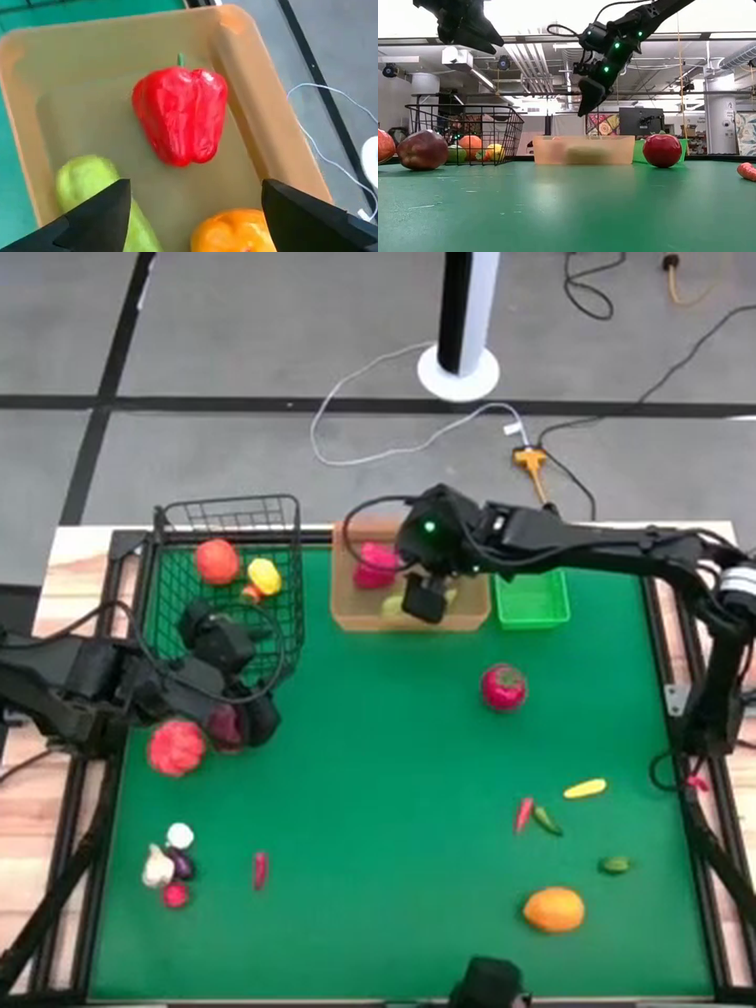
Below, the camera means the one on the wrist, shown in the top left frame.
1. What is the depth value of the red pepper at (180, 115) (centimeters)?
Around 19.1 centimeters.
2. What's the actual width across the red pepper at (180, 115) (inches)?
Somewhere near 2.7 inches.
